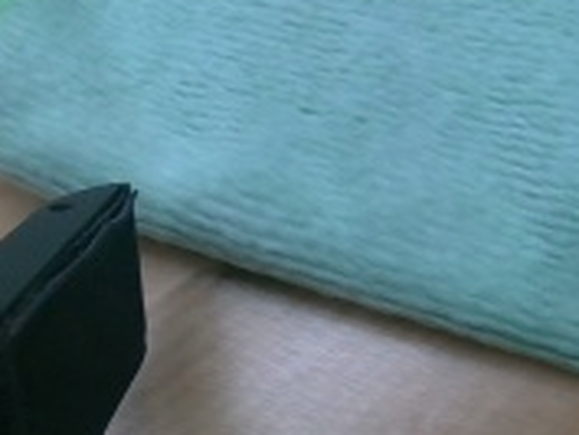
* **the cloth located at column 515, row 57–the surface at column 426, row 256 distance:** 0.035 meters
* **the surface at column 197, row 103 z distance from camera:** 0.111 meters
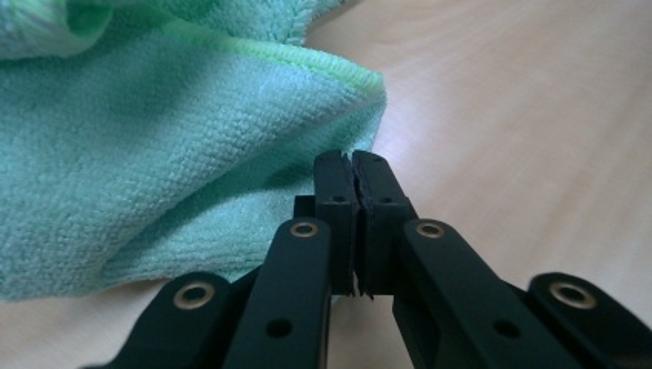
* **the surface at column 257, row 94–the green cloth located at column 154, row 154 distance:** 0.032 meters
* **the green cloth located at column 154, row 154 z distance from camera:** 0.089 meters
